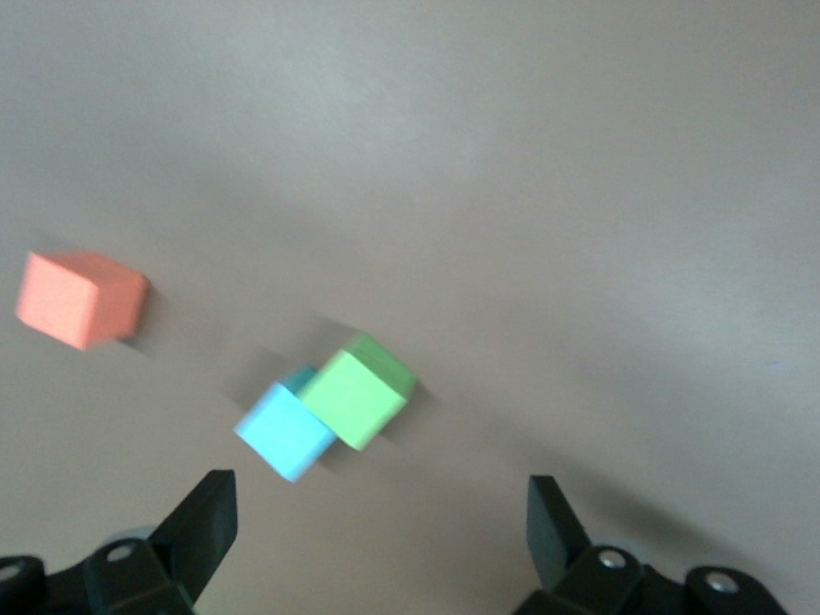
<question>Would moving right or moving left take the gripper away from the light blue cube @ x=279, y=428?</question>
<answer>Right</answer>
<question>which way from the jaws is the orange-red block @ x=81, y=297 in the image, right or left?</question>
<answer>Left</answer>
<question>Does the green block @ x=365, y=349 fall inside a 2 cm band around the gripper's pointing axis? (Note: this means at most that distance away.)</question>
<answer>No</answer>
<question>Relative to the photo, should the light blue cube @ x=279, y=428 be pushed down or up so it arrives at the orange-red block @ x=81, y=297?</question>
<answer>Up</answer>
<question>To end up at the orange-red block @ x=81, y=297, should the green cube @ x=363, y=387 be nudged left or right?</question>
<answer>Left</answer>
